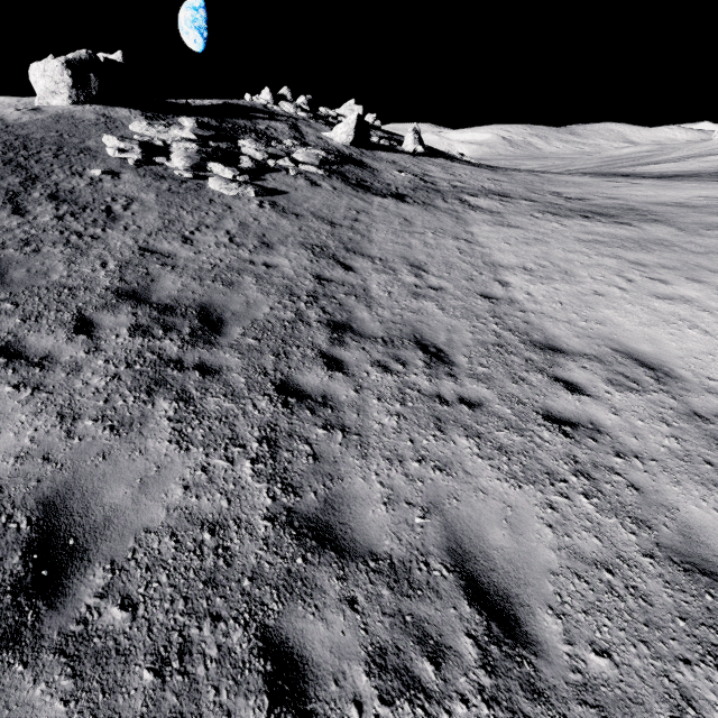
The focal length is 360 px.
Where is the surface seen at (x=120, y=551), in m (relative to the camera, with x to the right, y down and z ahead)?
(-2.27, 1.84, 3.43)

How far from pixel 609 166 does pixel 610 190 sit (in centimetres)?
5035

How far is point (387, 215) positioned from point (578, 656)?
13218 millimetres

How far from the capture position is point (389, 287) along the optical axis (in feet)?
29.1

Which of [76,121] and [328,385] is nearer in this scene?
[328,385]

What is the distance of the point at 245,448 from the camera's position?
14.9 ft

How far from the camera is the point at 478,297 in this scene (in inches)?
346

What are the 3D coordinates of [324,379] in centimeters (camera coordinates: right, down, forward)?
(-55, 34, 581)

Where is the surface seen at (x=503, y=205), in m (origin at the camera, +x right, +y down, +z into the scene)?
(6.47, -6.87, 16.11)

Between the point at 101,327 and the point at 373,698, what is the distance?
638 centimetres

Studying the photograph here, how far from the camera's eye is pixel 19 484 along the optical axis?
3801 millimetres

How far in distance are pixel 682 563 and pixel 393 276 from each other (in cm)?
750

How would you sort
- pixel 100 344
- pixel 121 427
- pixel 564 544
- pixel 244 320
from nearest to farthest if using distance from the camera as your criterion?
1. pixel 564 544
2. pixel 121 427
3. pixel 100 344
4. pixel 244 320

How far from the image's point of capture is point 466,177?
22484 millimetres

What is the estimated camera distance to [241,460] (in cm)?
439

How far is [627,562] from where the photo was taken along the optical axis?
3.85m

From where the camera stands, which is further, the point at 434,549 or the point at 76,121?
the point at 76,121

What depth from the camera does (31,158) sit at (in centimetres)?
1172

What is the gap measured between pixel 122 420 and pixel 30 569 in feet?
5.87

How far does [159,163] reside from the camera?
1382 cm

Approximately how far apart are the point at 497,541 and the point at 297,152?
67.0 ft

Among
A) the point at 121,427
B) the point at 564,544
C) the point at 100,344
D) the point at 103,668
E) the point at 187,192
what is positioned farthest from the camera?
the point at 187,192
